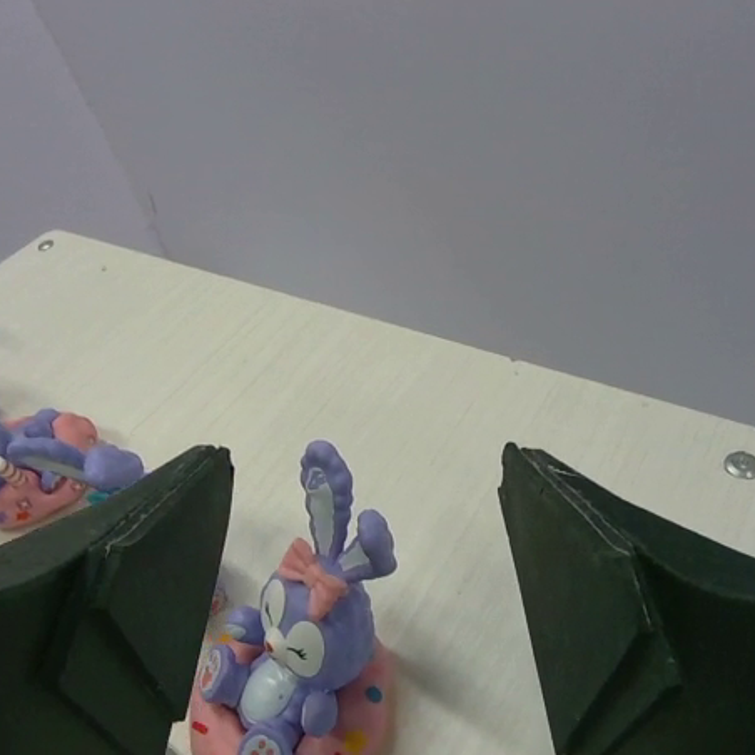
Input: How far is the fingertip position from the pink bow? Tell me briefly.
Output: About 5.1 centimeters.
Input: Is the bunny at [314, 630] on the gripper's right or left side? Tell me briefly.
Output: left
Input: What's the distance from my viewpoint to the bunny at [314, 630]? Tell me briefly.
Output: Approximately 17.1 centimeters.
